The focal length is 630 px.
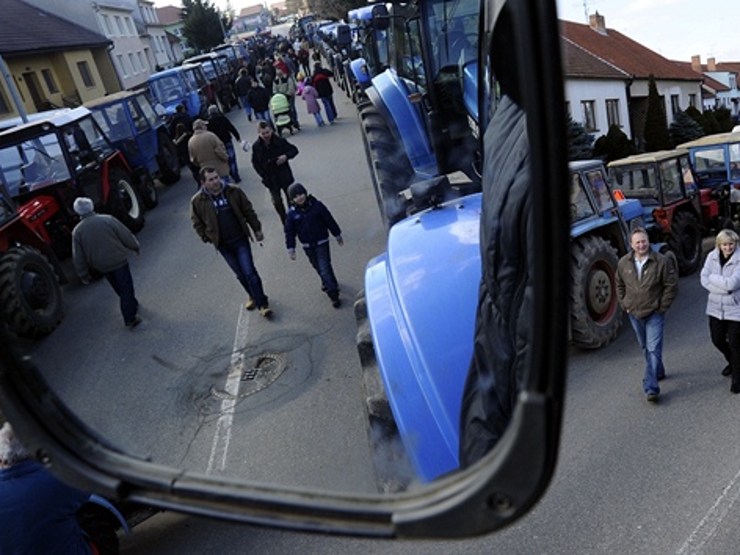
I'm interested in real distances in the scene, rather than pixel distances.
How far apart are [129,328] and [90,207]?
1.18 m

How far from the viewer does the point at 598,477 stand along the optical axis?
4.69m

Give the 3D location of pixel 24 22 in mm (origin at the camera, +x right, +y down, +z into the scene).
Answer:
(-1116, -826, 2139)

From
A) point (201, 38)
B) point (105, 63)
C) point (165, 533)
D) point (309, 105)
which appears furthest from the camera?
point (201, 38)

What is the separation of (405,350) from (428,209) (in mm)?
1242

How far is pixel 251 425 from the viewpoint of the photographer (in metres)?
4.02

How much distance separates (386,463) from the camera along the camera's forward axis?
2.04 meters

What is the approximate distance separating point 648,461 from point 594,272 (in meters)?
2.40

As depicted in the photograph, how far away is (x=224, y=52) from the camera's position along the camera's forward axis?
102 ft

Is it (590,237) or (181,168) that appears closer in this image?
(590,237)

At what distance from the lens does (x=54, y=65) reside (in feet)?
8.48

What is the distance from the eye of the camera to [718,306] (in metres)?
5.57

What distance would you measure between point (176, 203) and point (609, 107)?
17.1m

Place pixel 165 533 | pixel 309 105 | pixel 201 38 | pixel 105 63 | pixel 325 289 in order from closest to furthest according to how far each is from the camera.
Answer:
pixel 105 63 → pixel 165 533 → pixel 325 289 → pixel 309 105 → pixel 201 38

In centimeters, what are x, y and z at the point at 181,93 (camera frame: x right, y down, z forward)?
(-579, -567, 2000)

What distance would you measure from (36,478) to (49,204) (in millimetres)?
5131

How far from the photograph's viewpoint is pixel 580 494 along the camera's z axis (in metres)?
4.53

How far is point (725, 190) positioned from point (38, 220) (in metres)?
11.4

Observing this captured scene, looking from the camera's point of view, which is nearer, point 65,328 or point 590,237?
point 65,328

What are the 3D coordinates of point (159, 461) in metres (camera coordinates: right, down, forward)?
(-0.41, 0.36, 1.29)

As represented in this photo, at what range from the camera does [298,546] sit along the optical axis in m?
4.48

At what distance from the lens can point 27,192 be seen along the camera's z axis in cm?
824
